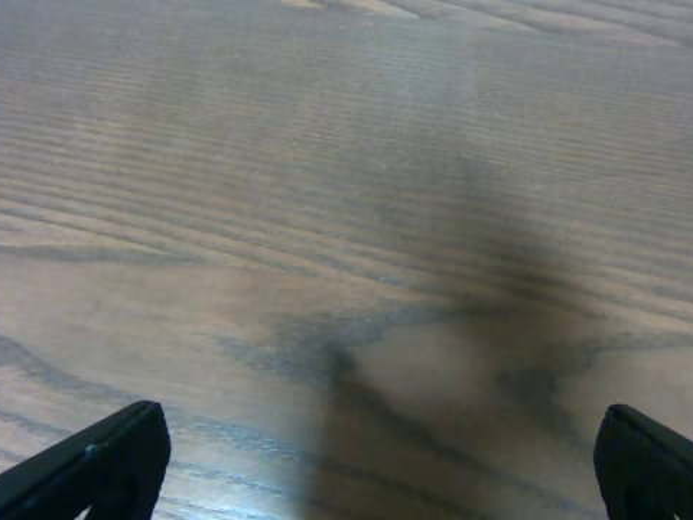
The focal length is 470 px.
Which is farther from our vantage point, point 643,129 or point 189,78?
point 189,78

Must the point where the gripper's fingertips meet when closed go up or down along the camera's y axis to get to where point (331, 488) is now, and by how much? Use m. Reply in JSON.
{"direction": "down", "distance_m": 0.054}

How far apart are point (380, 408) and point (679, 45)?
27.1 cm

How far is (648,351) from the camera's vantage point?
0.191 metres

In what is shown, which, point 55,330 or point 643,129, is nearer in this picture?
point 55,330

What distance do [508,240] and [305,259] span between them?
0.096 meters

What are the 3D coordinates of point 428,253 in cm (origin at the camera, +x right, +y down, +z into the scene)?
(3.8, -0.3, 21.7)

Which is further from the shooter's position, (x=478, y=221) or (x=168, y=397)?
(x=478, y=221)

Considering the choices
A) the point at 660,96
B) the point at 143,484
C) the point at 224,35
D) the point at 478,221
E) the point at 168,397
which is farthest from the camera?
the point at 224,35

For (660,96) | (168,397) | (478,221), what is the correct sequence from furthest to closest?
(660,96) → (478,221) → (168,397)

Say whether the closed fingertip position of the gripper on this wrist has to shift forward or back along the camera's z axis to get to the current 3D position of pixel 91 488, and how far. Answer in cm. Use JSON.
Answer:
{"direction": "back", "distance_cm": 2.0}

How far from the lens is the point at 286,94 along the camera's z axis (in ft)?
0.862

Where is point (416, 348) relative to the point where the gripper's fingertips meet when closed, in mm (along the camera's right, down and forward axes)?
(25, 4, 104)

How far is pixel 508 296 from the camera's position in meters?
0.205

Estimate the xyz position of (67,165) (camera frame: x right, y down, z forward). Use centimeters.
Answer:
(-14.4, -4.9, 25.2)

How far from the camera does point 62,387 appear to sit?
0.667ft

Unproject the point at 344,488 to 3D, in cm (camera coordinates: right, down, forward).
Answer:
(-0.1, 8.7, 17.9)

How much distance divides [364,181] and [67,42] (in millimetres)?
206

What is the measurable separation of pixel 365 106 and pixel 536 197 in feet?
0.338

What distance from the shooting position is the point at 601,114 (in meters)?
0.244

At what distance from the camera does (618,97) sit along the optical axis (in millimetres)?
249

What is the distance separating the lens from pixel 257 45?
0.920ft

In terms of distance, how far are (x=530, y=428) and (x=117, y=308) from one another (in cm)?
18.5

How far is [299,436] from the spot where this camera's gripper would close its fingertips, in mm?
103

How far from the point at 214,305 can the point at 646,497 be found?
17.7 cm

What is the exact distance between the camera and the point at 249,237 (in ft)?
0.744

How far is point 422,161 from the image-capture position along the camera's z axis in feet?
0.783
